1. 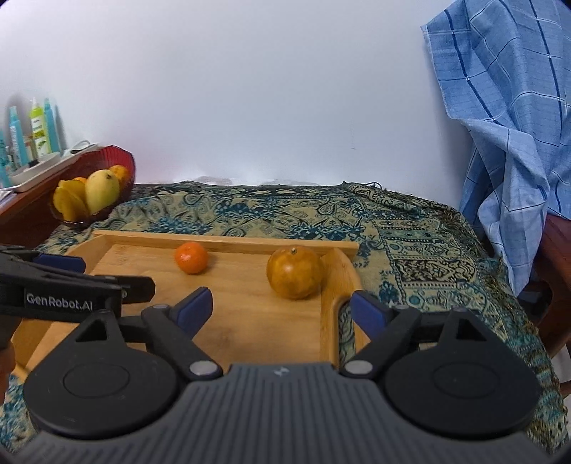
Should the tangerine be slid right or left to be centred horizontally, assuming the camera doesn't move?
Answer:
right
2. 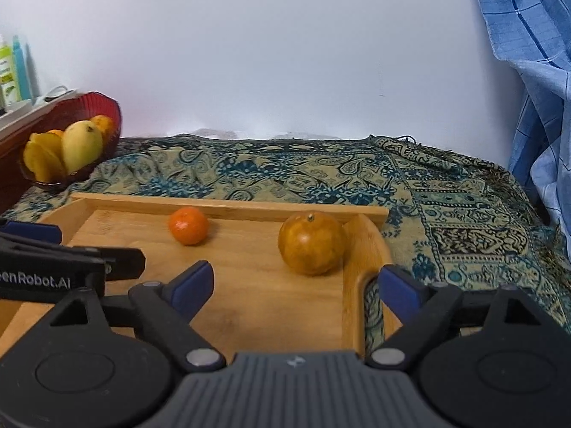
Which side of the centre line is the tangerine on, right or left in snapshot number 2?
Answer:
left
